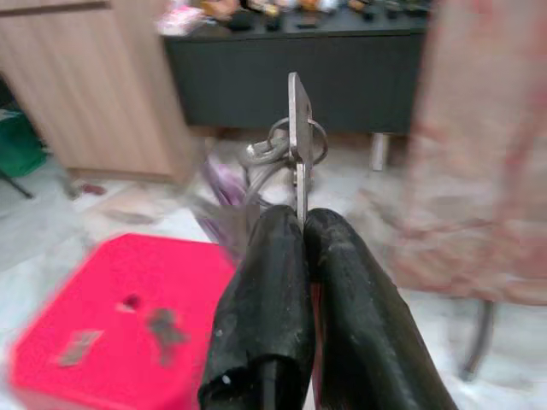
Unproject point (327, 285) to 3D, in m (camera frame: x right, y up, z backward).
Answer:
(0.011, -0.016, -0.065)

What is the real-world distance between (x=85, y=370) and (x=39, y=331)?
10.4 cm

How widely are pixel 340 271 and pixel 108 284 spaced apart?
544mm

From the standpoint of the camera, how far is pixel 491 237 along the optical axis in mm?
581

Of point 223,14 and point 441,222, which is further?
point 223,14

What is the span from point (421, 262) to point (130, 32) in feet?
3.408

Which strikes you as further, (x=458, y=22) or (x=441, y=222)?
(x=441, y=222)

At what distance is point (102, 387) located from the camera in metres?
0.406

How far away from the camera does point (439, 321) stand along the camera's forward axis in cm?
88.0

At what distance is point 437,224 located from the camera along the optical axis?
59.1cm

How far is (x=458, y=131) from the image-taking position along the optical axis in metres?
0.485

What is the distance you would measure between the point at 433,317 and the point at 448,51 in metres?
0.705

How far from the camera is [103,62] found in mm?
1099

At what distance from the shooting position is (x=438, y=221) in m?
0.586

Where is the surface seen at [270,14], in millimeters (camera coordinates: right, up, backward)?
(-1, 599, -1074)

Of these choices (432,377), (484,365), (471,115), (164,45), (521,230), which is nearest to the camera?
(432,377)

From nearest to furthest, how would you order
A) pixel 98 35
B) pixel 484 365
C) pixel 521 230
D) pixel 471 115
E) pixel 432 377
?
pixel 432 377, pixel 471 115, pixel 521 230, pixel 484 365, pixel 98 35

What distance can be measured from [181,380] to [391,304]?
411mm

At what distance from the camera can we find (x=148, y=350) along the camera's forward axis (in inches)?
17.11

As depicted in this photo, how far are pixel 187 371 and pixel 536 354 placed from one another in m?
0.842

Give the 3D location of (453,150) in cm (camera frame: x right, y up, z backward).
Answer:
(27.2, 7.8, -50.4)

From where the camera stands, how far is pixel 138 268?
545mm

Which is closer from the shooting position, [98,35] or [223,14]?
[98,35]
